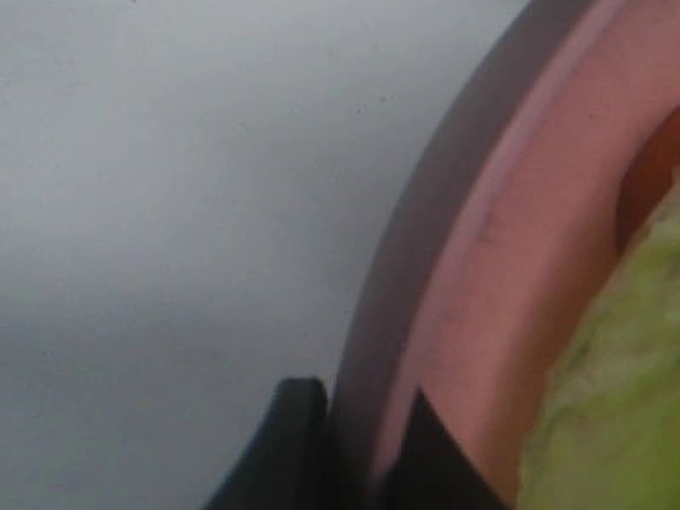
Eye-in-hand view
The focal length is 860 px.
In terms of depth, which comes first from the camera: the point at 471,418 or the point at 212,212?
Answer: the point at 471,418
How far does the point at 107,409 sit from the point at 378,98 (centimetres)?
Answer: about 13.2 centimeters
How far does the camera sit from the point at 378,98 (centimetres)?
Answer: about 28.2 centimeters
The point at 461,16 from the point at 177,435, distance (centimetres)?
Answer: about 16.8 centimeters
